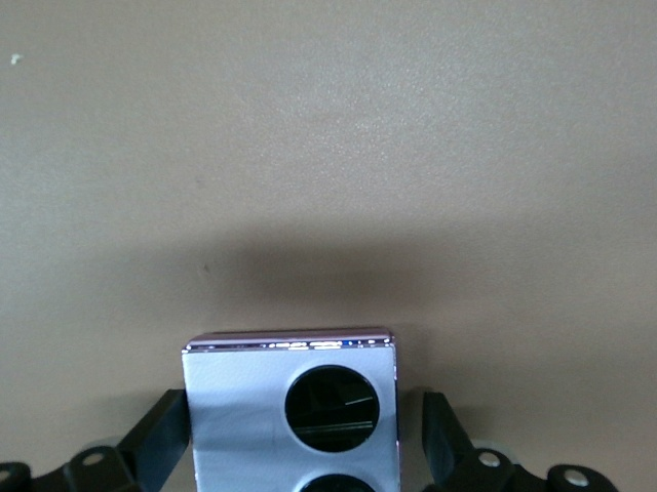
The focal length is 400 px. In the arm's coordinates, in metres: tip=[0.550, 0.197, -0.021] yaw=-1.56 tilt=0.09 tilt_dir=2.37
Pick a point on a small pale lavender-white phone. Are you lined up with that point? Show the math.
Small pale lavender-white phone: pixel (290, 404)
Where the gripper would land: (306, 400)
Offset right in the picture ≈ -0.002 m
Offset up in the picture ≈ 0.015 m
Picture right, in the arm's axes = (cos(yaw), sin(yaw)) = (cos(-1.56), sin(-1.56)) = (0.011, -1.000)
Picture up, in the arm's axes = (-sin(yaw), cos(yaw)) = (1.000, 0.011)
Move = offset right * picture right + offset up * picture up = -0.002 * (0.011, -1.000) + 0.015 * (1.000, 0.011) = (0.015, 0.002) m
New position = tip + move = (0.550, 0.197) + (0.015, 0.002) = (0.565, 0.199) m
Distance to move = sqrt(0.015^2 + 0.002^2) = 0.015 m
Lined up (within 0.02 m)? 0.015 < 0.02, so yes
